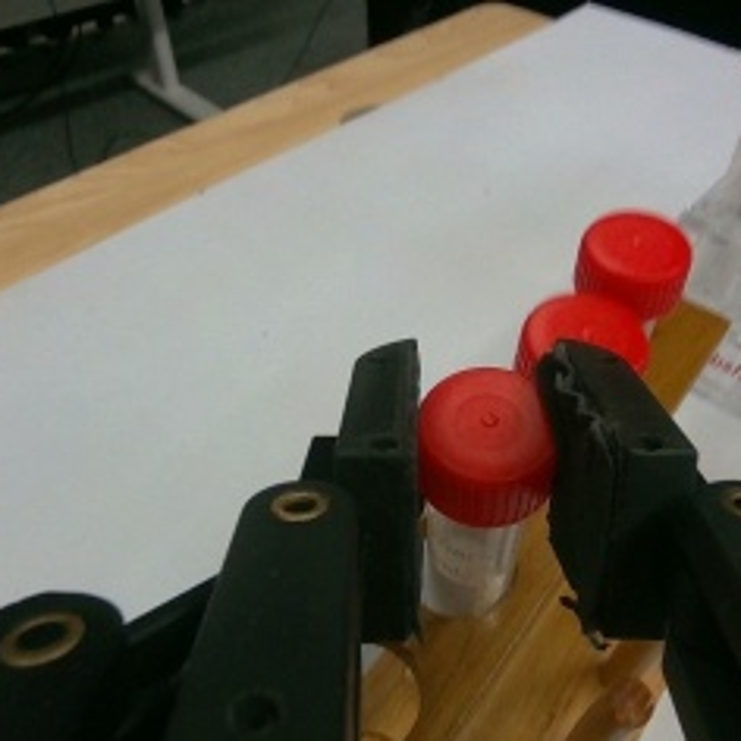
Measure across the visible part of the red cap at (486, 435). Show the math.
True size ≈ 2.0 cm
Endpoints: (486, 368), (486, 525)
Apparent size = 525 - 368 = 157 px
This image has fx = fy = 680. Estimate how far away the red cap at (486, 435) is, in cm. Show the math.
Distance = focal length * true size / apparent size = 680 * 2.0 / 157 = 8.7 cm
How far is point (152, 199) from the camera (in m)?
0.396
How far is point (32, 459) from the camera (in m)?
0.246
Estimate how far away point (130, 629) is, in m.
0.065
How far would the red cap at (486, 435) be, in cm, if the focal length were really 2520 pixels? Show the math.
Distance = focal length * true size / apparent size = 2520 * 2.0 / 157 = 32.1 cm
